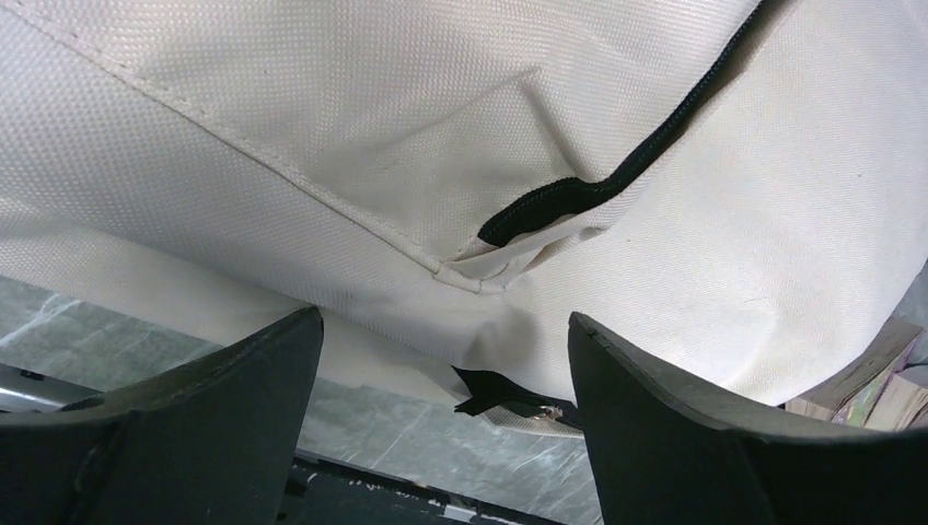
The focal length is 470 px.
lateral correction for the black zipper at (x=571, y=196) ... right: 3.5 cm
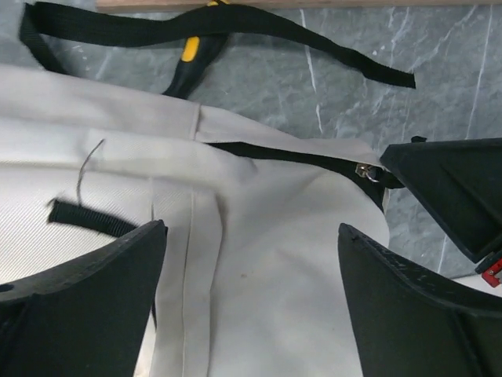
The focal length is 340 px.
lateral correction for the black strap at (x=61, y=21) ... left: 16.4 cm
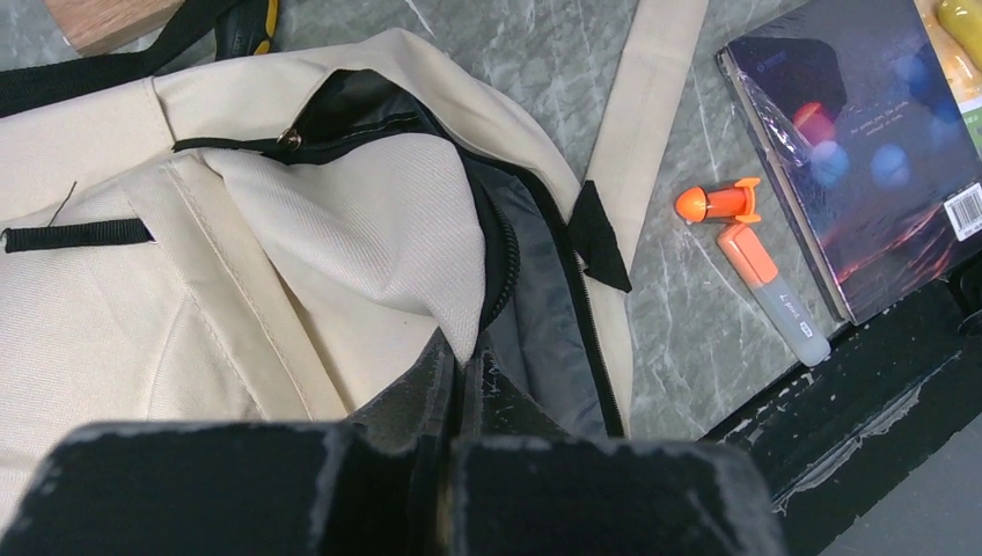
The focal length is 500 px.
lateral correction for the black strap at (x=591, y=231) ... right: 6.4 cm
